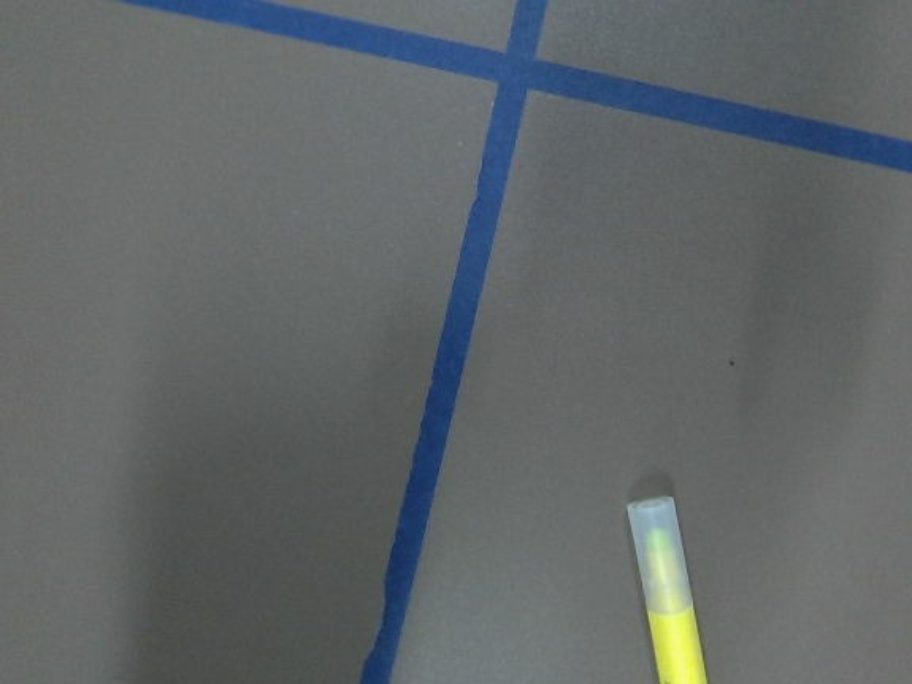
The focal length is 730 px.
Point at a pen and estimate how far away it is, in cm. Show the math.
Location: (654, 516)
Edge pixels: (652, 635), (697, 627)
Size in the image = sqrt((697 - 652)**2 + (635 - 627)**2) = 46 px
Actual size ~ 1.6 cm
Distance = focal length * actual size / size in the image = 730 * 1.6 / 46 = 25.4 cm
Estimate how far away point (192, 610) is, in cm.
26.6
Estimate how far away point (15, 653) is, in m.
0.268
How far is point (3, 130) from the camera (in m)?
0.263
